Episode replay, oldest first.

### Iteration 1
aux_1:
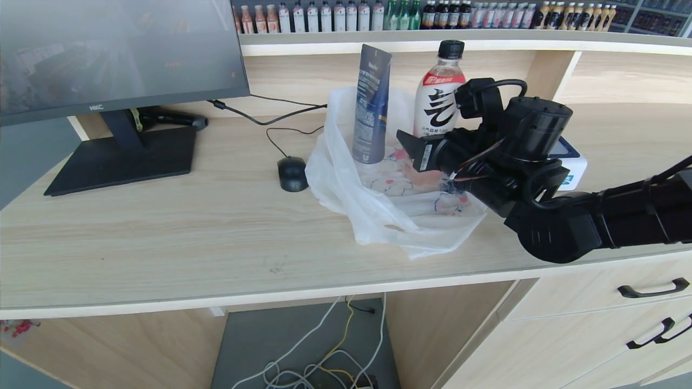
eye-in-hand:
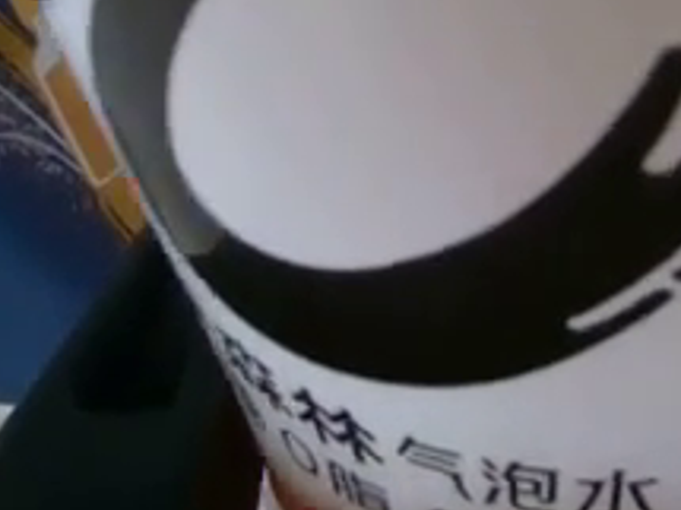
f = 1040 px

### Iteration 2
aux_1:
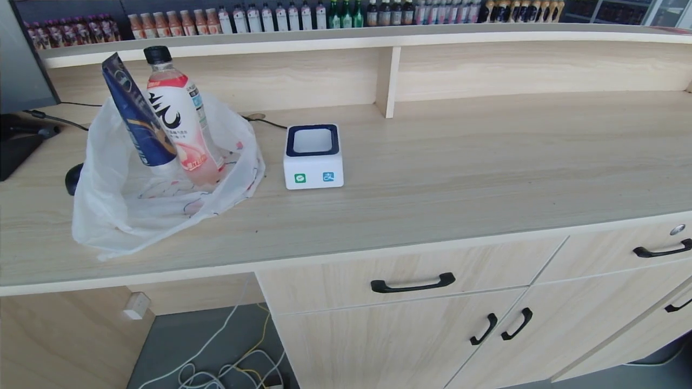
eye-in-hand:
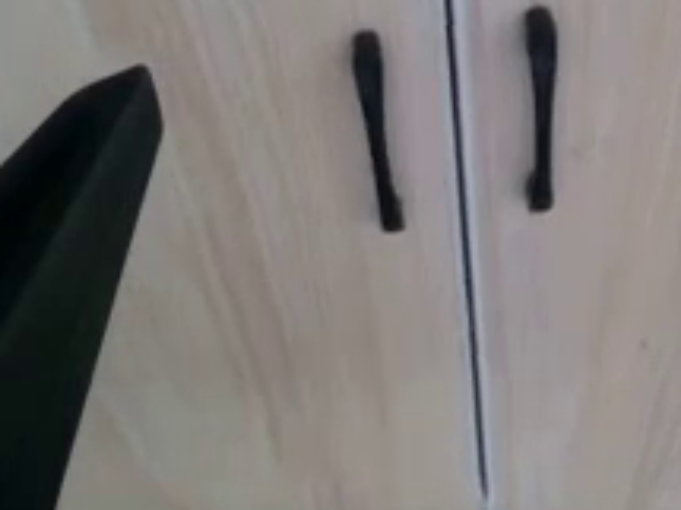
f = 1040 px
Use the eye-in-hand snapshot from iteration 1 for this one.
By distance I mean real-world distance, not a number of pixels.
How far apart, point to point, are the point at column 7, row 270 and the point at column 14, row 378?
approximately 1.0 in
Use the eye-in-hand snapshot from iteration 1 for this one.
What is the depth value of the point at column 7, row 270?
approximately 5.8 in
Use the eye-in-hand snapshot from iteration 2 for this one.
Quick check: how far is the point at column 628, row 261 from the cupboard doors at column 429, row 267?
approximately 4.6 in
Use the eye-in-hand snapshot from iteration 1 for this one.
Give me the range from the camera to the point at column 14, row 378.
approximately 6.5 in
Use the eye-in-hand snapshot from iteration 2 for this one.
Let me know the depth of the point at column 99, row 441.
approximately 29.0 in
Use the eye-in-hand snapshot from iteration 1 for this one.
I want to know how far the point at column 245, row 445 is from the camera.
approximately 3.6 in
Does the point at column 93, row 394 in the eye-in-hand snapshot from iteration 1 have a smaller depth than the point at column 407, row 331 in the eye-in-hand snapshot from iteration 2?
yes
